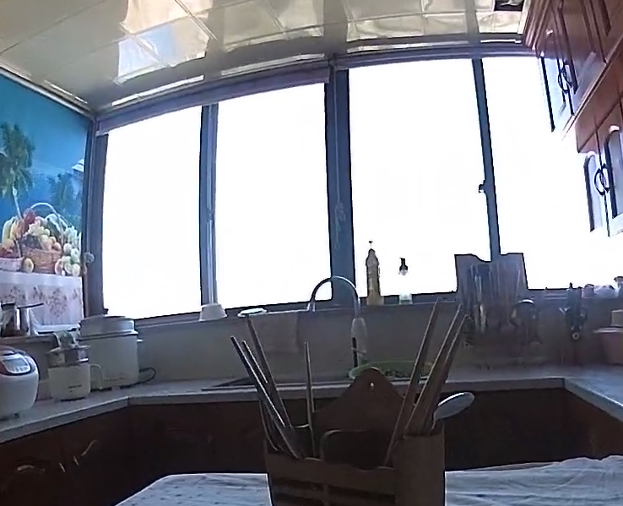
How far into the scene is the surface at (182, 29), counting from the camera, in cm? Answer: 213.1 cm
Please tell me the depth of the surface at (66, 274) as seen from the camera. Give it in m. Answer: 2.434 m
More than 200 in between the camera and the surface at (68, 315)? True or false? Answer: false
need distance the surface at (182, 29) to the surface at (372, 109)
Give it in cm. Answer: 95.6 cm
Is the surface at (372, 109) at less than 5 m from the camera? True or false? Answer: true
